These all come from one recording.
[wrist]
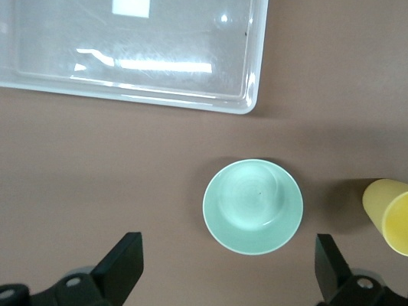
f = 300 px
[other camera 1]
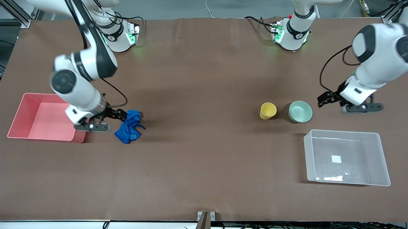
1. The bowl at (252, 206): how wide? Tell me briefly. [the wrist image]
About 12.2 cm, judging by the image.
